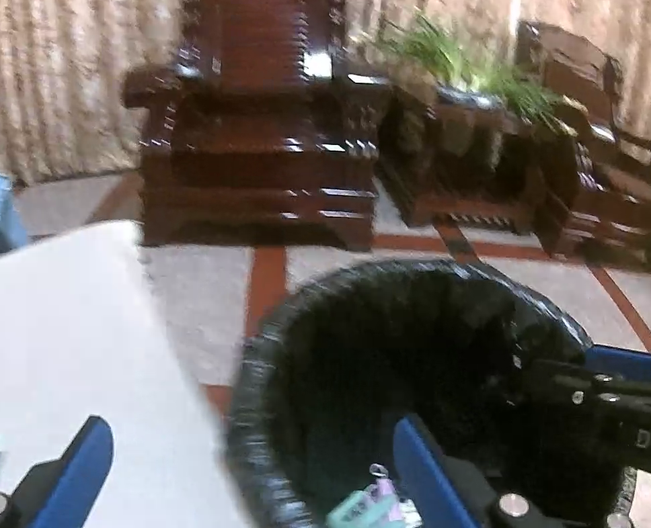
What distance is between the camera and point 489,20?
1.750m

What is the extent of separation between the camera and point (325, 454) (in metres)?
0.430

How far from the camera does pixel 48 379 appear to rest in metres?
0.287

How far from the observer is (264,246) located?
1442mm

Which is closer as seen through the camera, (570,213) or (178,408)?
(178,408)

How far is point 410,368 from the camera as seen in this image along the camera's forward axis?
442mm

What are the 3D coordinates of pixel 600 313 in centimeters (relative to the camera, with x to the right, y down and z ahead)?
(108.7, 14.7, 134.6)

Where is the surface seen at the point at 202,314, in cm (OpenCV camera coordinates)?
(-34.4, 13.9, 112.2)

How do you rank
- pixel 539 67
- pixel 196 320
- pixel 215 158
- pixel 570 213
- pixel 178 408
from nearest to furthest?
1. pixel 178 408
2. pixel 196 320
3. pixel 215 158
4. pixel 570 213
5. pixel 539 67

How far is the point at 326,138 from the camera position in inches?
54.53

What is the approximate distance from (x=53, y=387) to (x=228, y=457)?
0.168 metres

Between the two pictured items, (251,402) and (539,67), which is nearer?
(251,402)

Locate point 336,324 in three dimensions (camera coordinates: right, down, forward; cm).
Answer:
(1.1, 5.6, 38.1)

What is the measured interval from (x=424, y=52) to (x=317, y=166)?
76.4 cm

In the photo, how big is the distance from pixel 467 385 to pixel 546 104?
1580 millimetres

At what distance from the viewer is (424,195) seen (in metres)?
1.620

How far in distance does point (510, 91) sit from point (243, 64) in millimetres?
1140

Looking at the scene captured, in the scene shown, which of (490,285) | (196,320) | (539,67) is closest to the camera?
(490,285)

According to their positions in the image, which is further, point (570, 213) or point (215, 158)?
point (570, 213)

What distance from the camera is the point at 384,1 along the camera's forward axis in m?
1.655

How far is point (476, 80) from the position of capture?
1.477 meters

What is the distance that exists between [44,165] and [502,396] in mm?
2441

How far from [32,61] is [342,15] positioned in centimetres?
158.9
